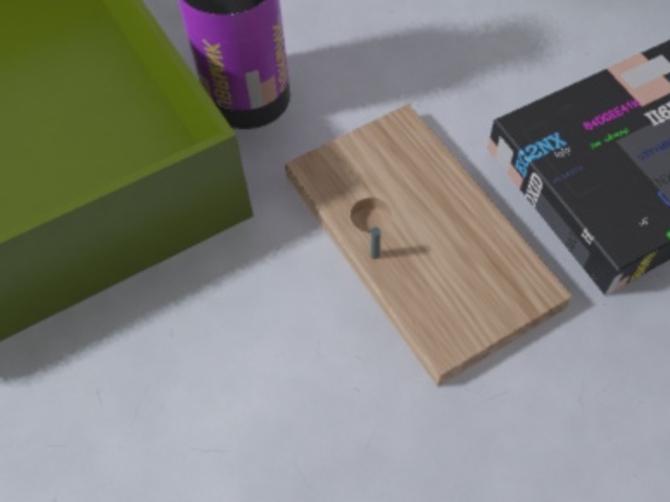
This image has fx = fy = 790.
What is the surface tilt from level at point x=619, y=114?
around 0 deg
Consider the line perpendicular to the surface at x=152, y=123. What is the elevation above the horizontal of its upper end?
around 90 deg
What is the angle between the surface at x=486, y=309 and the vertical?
around 90 deg
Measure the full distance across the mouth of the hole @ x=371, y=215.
around 2 centimetres
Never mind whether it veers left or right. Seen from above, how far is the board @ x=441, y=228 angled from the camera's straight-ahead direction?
around 28 deg
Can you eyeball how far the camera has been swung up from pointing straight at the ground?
around 31 deg
